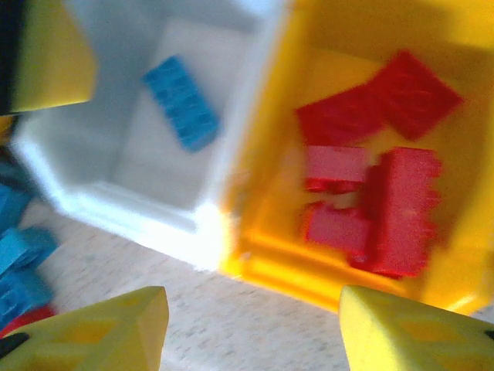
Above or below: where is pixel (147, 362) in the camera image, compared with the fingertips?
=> below
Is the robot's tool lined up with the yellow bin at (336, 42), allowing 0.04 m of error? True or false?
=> false
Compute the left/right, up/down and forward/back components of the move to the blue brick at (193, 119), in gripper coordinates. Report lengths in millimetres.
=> left 40 mm, up 23 mm, forward 140 mm
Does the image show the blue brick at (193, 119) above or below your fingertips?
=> above
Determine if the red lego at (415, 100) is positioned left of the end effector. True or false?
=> false
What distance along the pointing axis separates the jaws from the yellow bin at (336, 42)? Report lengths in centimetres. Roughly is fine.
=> 16 cm
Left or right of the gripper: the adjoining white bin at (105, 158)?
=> left
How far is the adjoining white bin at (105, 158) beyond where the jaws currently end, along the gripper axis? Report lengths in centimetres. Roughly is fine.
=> 14 cm
